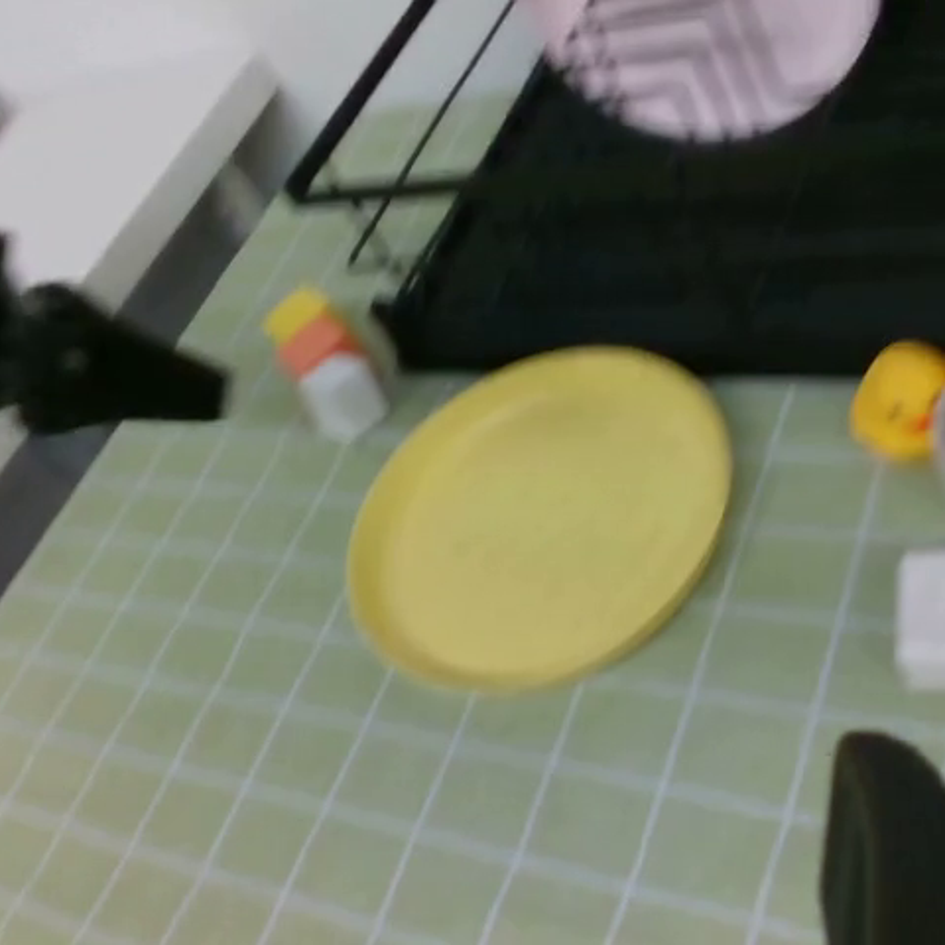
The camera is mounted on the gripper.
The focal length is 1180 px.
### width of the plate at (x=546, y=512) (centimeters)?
18.5 centimeters

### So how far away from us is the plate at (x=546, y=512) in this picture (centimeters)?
52.7 centimeters

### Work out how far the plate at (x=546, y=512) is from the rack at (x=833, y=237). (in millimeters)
174 millimeters

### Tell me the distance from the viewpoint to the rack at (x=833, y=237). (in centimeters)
52.0 centimeters

